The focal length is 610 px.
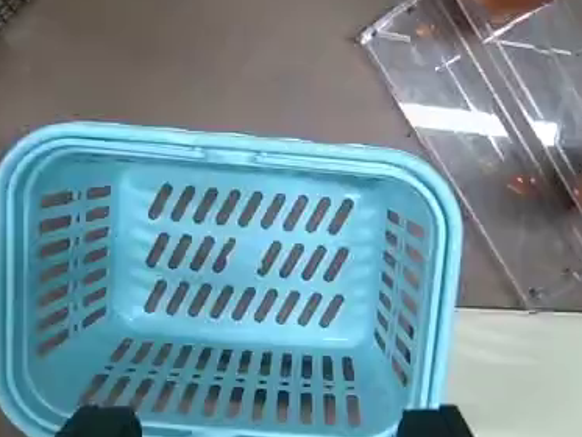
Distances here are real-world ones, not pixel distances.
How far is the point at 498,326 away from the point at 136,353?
351 millimetres

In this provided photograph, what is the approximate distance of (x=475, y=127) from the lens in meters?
0.572

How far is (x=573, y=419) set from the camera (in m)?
0.602

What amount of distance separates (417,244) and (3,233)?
294mm

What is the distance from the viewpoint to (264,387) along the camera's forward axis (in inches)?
20.04

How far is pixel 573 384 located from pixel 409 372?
0.840 feet

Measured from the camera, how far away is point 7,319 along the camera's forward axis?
1.388 feet

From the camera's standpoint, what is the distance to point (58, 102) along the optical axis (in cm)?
58.3

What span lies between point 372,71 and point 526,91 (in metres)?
0.148

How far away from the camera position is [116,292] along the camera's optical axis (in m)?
0.591

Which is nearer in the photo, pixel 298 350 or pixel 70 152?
pixel 70 152

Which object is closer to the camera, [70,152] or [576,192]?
[70,152]

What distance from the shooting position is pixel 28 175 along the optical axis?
420 millimetres

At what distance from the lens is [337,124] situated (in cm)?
57.7

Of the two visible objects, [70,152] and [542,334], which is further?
[542,334]

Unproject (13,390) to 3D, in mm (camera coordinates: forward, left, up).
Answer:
(427, 196, -122)

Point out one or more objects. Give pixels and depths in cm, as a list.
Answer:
- light blue shopping basket (219,149): 40.8 cm

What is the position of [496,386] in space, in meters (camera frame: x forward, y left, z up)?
(0.600, -0.209, -0.170)
